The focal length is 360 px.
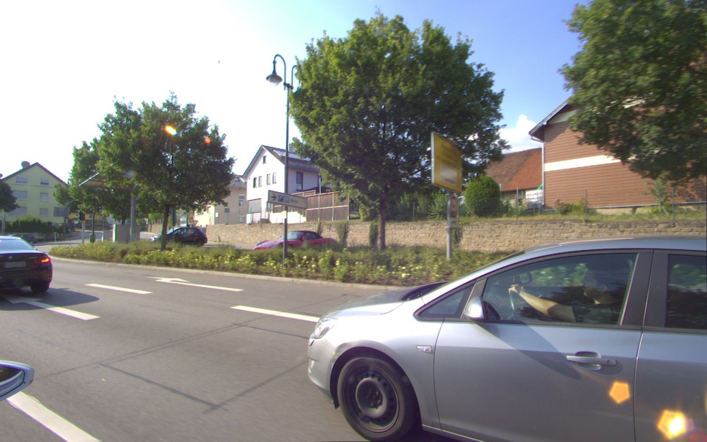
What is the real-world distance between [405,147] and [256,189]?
41.0 m

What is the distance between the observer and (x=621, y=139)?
28.5 ft

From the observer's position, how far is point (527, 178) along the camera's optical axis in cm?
3624

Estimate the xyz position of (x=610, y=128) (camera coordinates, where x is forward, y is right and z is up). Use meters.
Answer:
(8.43, 5.99, 2.23)

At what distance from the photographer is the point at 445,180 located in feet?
33.7

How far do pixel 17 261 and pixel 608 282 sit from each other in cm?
1034

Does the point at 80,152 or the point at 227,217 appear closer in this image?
the point at 80,152

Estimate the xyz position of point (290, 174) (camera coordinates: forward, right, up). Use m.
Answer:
(44.45, -7.78, 6.29)

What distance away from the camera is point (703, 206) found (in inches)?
620

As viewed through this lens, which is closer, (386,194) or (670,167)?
(670,167)

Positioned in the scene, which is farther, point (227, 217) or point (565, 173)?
point (227, 217)

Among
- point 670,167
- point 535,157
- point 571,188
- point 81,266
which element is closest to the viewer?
point 670,167

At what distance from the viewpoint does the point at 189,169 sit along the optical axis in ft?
54.0

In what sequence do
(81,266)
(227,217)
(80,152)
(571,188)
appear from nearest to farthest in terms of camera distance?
(81,266)
(571,188)
(80,152)
(227,217)

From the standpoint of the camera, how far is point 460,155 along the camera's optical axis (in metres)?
11.4

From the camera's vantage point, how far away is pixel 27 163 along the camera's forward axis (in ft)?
226

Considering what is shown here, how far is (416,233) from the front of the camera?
22738mm

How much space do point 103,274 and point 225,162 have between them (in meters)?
8.00

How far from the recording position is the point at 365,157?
10.9 metres

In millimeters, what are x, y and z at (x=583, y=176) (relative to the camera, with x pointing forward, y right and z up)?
(19196, 12178, 2613)

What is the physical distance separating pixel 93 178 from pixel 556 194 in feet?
85.9

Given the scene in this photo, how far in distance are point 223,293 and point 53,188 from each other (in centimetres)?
7863

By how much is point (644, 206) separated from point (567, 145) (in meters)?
4.75
